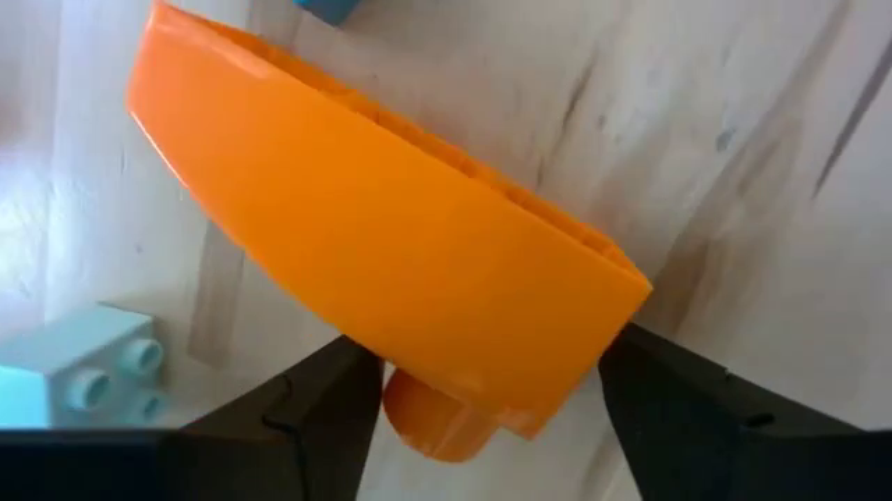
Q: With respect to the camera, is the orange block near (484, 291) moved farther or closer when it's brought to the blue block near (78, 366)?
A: Farther
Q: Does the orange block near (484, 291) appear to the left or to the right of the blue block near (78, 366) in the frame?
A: Right
